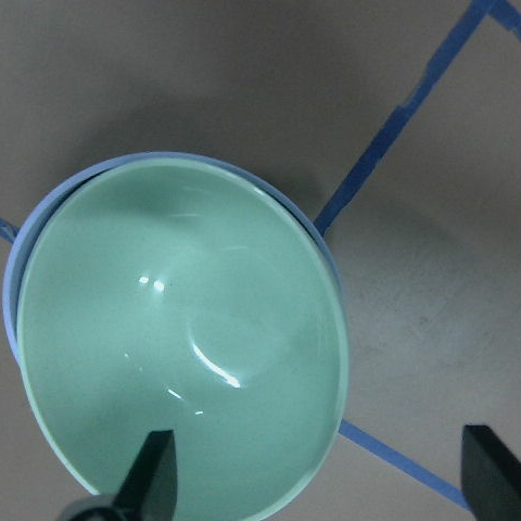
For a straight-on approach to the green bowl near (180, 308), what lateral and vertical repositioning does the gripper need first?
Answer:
Roughly 2.7 in to the left and 0.7 in up.
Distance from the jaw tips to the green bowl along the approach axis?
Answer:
Roughly 5.0 in ahead of the tips.
